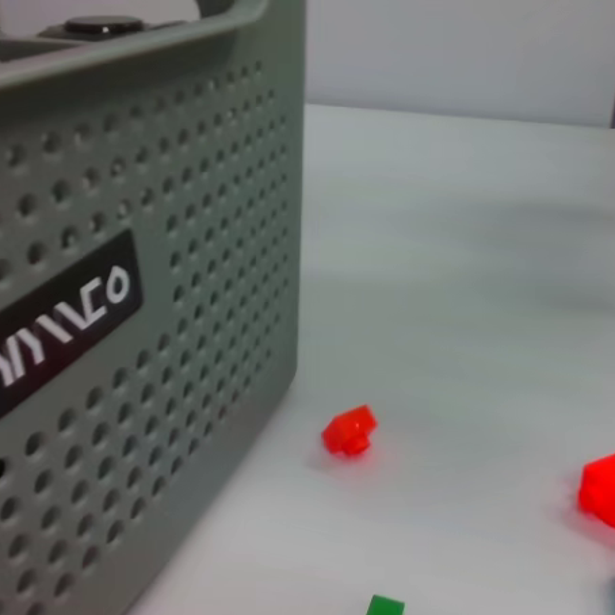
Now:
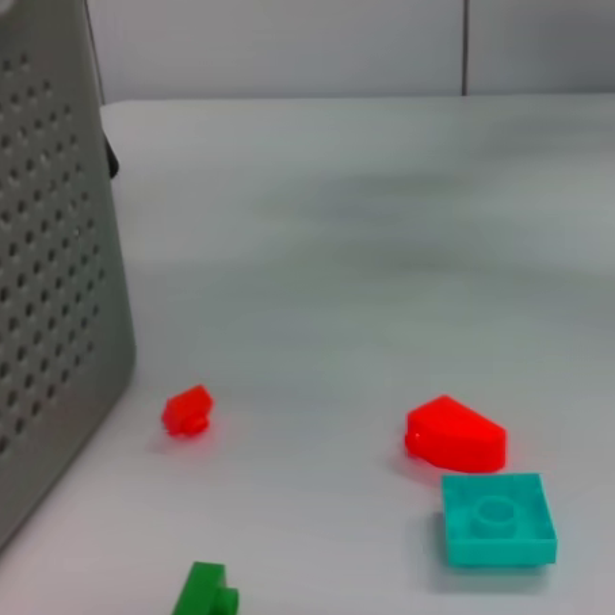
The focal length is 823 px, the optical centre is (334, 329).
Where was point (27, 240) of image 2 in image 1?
[237, 246]
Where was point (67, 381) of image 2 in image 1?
[247, 387]
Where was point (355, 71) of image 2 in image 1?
[501, 93]
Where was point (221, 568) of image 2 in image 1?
[401, 606]
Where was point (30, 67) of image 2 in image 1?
[262, 75]
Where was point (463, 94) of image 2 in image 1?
[614, 127]
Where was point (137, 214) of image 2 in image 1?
hidden
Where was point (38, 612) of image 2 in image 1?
out of view
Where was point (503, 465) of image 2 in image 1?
out of view
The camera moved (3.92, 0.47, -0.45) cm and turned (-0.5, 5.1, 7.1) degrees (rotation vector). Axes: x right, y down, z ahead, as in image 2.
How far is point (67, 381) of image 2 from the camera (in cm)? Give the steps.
Match in image 1: (247, 387)
Lens distortion: small
With the camera's turn undone = (247, 387) rotated by (0.5, -5.1, -7.1) degrees = (180, 396)
Parallax in x = 180 − 67 = 113 px
Pixels from centre = 180 − 334 = -154 px
Depth = (focal length × move right − pixels from centre × move ahead) / parallax = (823 × 3.92 − (-154) × (-0.45)) / 113 = (3226.16 − 69.3) / 113 = 3156.86 / 113 = 27.9 cm
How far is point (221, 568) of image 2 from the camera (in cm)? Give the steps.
Match in image 1: (401, 606)
Lens distortion: small
With the camera's turn undone = (401, 606) rotated by (0.5, -5.1, -7.1) degrees = (361, 591)
Parallax in x = 361 − 221 = 140 px
Pixels from centre = 361 − 334 = 27 px
Depth = (focal length × move right − pixels from centre × move ahead) / parallax = (823 × 3.92 − 27 × (-0.45)) / 140 = (3226.16 − (-12.15)) / 140 = 3238.31 / 140 = 23.1 cm
